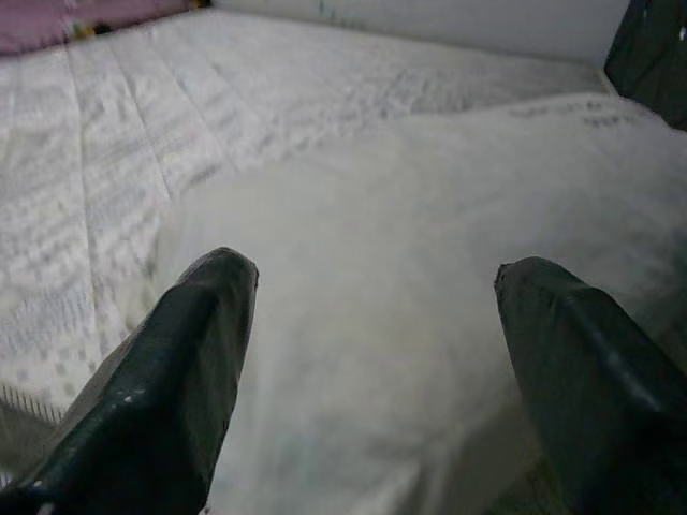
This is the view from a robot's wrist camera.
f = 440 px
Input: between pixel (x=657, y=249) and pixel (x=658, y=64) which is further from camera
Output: pixel (x=658, y=64)
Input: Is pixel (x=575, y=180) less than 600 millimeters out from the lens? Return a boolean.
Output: true
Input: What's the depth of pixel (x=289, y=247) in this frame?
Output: approx. 272 millimeters
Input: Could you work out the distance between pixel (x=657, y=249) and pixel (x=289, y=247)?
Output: approx. 266 millimeters
